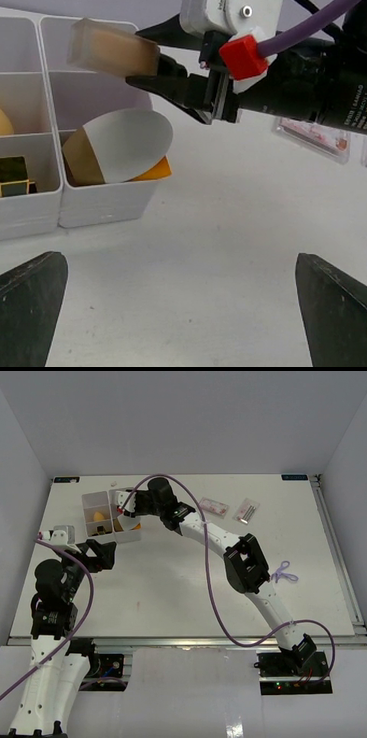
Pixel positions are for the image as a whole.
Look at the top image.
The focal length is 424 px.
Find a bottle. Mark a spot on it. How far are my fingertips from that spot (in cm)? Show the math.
Where the fingertips would meet: at (179, 263), depth ~ 14.9 cm
Bottle: at (114, 47), depth ~ 33.0 cm
Forward = object depth - fingertip depth = 33.0 - 14.9 = 18.1 cm
Right of the fingertips ~ -5.7 cm
Down from the fingertips ~ -14.8 cm
Distance = sqrt(forward**2 + right**2 + down**2) = sqrt(18.1**2 + (-5.7)**2 + (-14.8)**2) = 24.1 cm
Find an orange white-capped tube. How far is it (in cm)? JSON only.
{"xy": [121, 147], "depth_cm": 37.2}
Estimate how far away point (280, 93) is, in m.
0.282
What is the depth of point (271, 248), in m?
0.493
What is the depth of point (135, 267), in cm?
42.4
